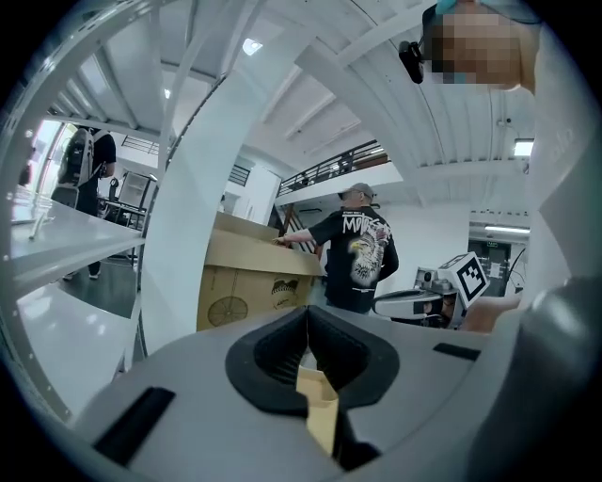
the point at <300, 260> or the point at <203, 205> farther away	the point at <300, 260>
less depth (the point at <261, 152> vs the point at <427, 218>)	the point at <427, 218>
depth reading for the point at <273, 193>	2.72 m
Euclidean distance the point at <300, 260> to the point at <261, 152>	5.82 m
